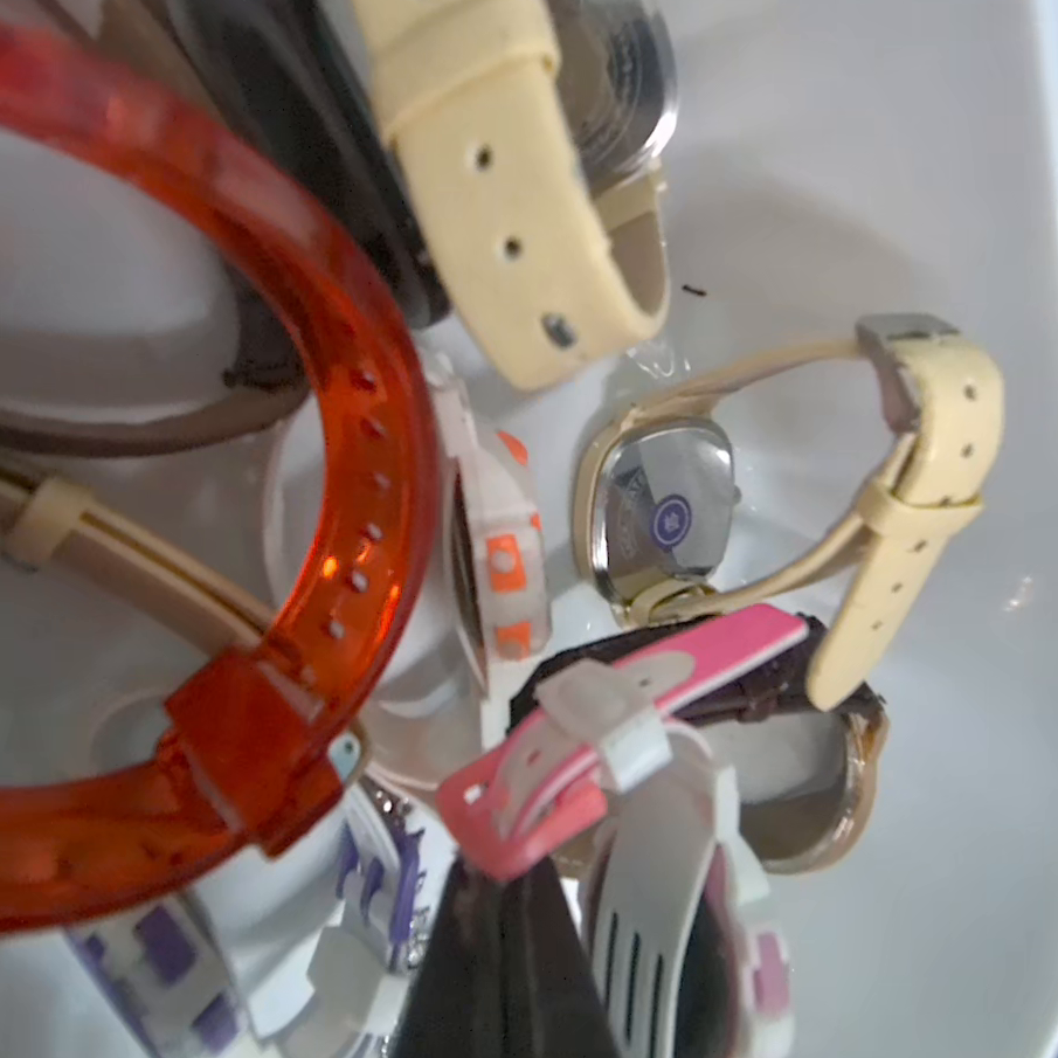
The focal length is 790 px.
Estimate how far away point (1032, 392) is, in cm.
10.6
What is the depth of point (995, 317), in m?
0.10
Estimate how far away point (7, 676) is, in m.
0.10
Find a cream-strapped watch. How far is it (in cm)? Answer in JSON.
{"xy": [551, 264], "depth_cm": 6.6}
